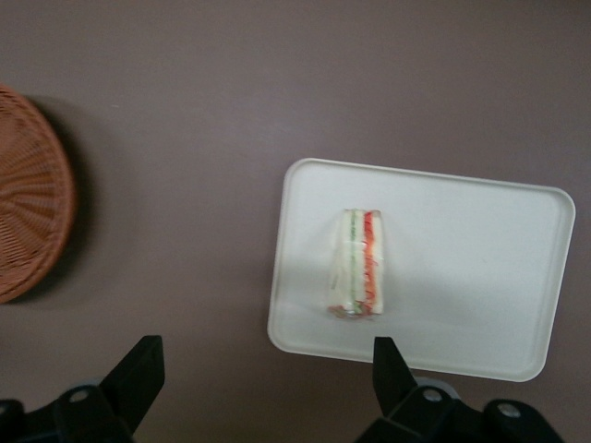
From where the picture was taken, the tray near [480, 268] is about 47.4 cm away.
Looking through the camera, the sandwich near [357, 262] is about 44.7 cm away.
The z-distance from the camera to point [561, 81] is 44.8 cm.
